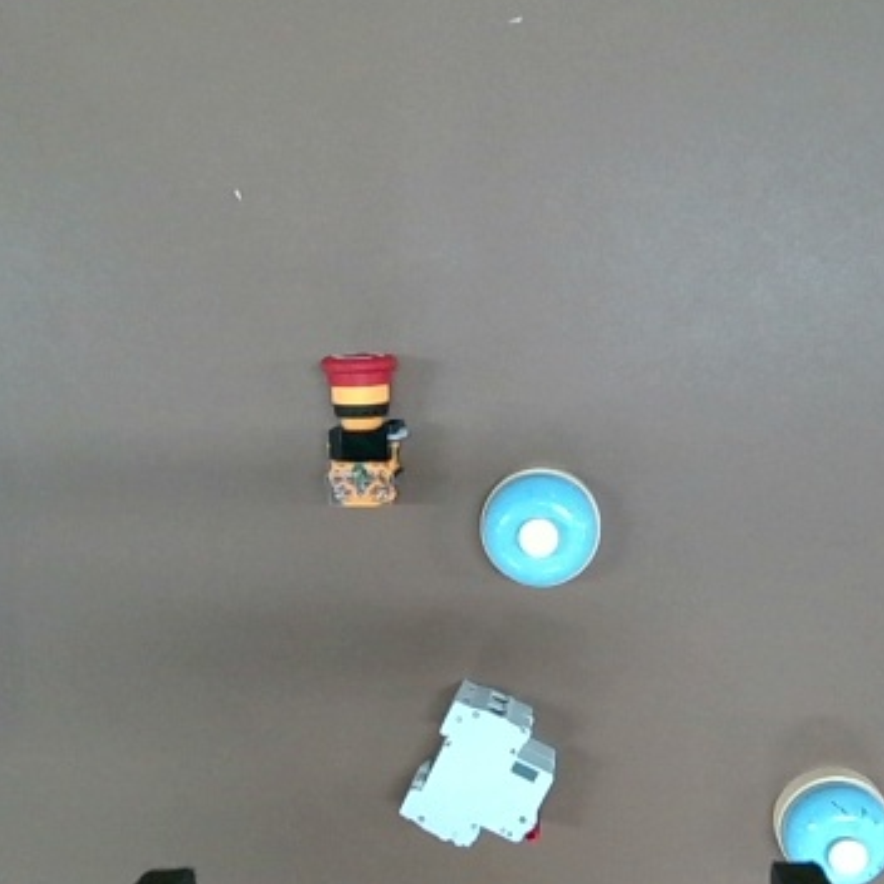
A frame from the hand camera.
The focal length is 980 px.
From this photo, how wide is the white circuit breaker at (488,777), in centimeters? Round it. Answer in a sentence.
The white circuit breaker at (488,777) is approximately 6 cm in width.

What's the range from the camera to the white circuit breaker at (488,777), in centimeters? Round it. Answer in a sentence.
The camera sees the white circuit breaker at (488,777) at a depth of 52 cm.

